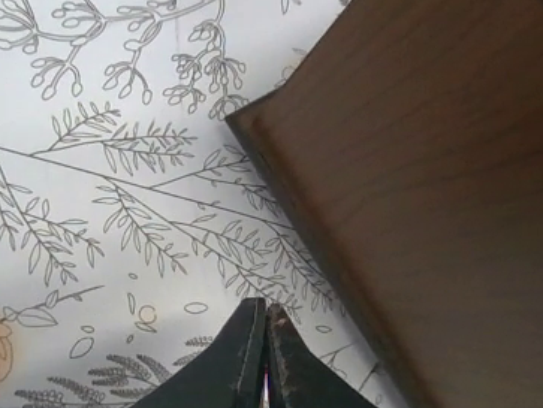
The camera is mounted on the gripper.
Between the point at (436, 215) and the point at (145, 184), the lens is nearest to the point at (436, 215).
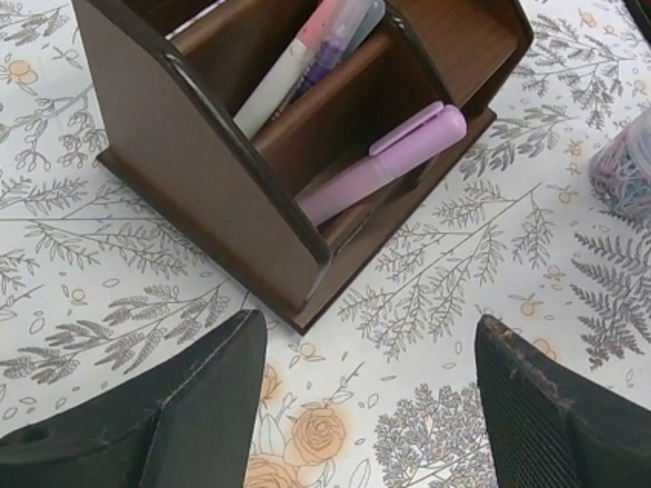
Between the point at (416, 188) and the point at (111, 77), the lens is nearest to the point at (111, 77).
